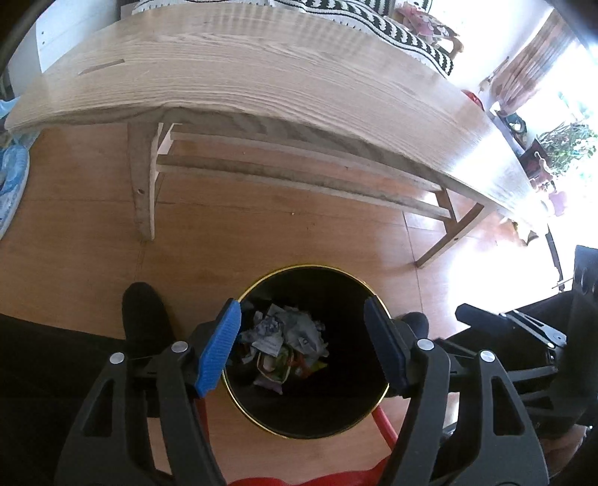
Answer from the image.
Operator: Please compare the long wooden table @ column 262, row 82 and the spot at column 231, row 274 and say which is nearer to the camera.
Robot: The long wooden table @ column 262, row 82
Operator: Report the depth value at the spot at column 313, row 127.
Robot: 14.2 cm
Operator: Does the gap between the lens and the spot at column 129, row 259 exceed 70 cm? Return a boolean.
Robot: False
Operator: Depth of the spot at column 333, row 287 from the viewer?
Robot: 35.2 cm
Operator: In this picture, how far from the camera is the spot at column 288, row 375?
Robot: 40.2 cm
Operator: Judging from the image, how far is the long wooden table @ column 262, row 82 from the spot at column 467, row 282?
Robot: 98.7 cm
